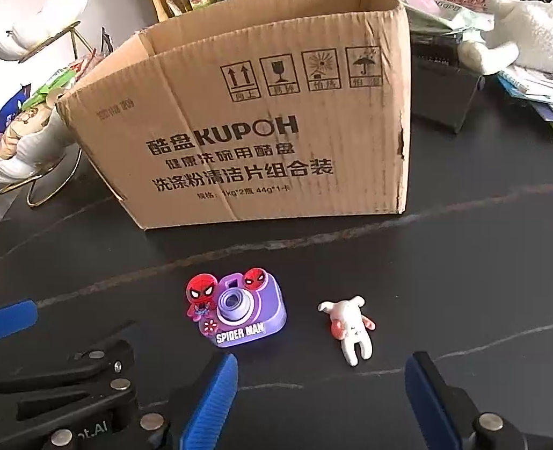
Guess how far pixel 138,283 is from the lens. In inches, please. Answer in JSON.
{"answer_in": 10.3}
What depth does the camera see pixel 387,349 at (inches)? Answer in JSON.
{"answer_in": 6.8}
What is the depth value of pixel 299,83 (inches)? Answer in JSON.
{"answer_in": 6.4}
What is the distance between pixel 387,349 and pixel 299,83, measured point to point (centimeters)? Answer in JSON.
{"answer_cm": 15.6}
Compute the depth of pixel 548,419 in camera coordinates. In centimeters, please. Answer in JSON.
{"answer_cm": 11.1}
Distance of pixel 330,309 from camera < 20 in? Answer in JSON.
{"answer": true}
